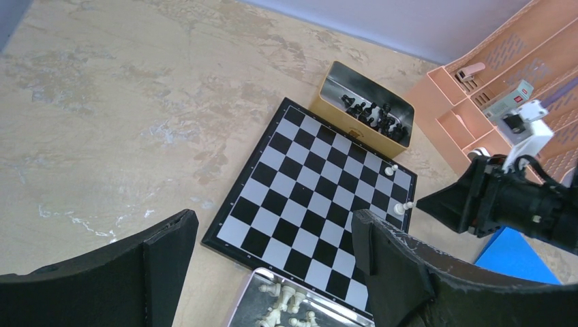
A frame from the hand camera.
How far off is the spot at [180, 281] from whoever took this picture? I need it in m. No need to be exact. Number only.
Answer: 0.12
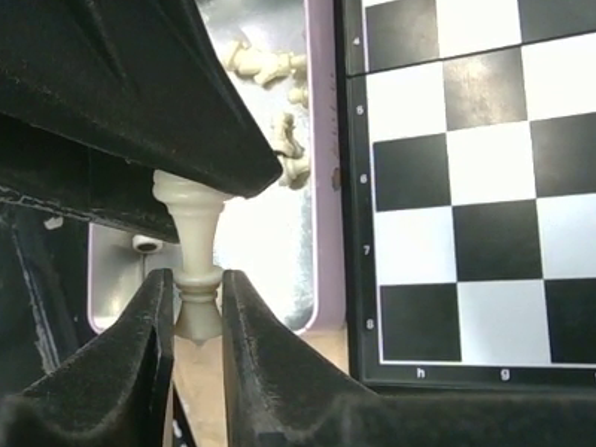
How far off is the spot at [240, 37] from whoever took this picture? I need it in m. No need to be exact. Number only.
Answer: 0.34
